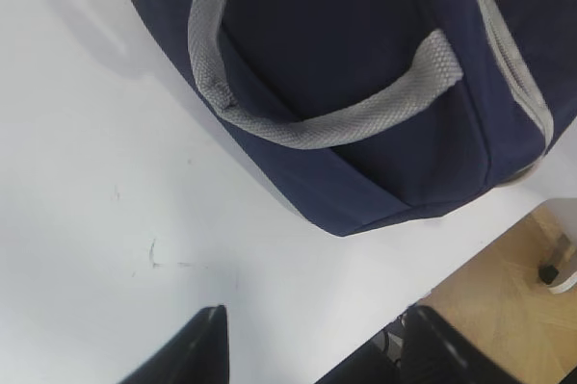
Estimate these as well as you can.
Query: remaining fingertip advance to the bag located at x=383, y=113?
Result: About 3.8 inches.
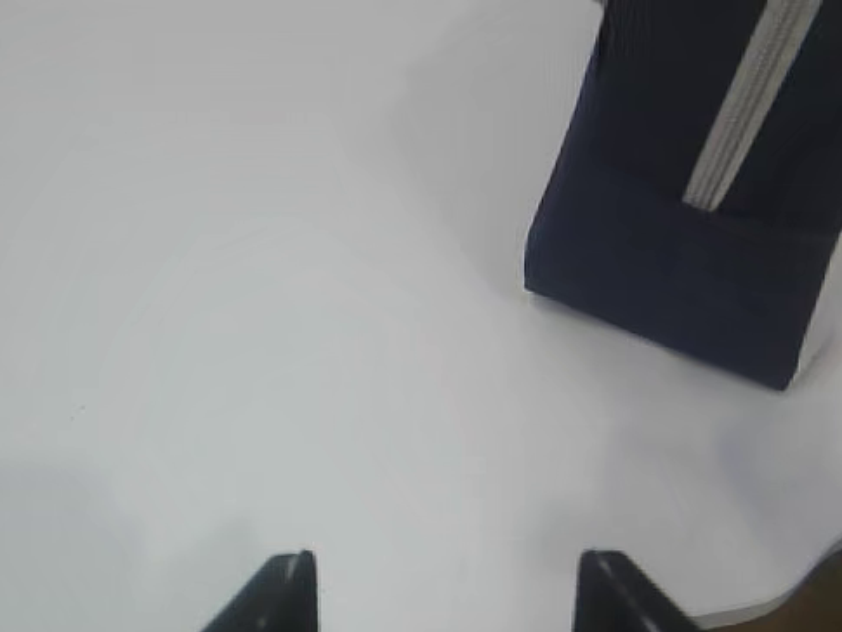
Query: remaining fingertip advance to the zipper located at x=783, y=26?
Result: About 7.8 inches.
